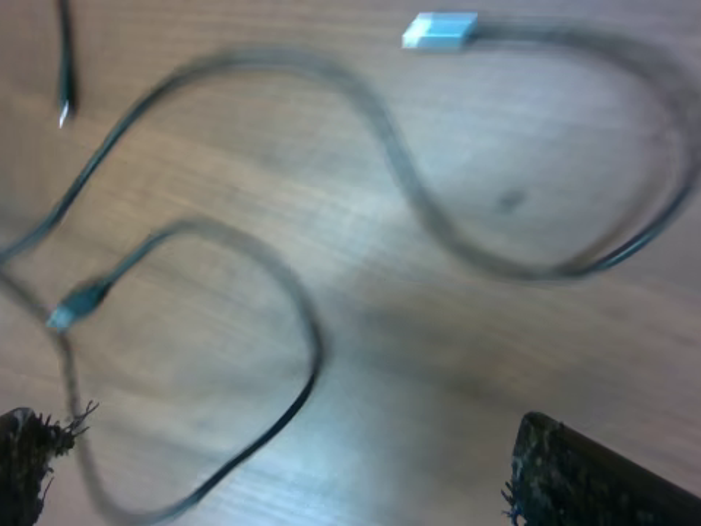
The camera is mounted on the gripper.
- Tell me the sideways distance I'd have to cover to line up with the small plug @ [81, 301]. Tell me briefly.
- 13.6cm left, roughly.
- what's the forward distance to the small plug @ [81, 301] from the fingertips along the tool axis
Tell me briefly.
- 19.7cm in the pointing direction.
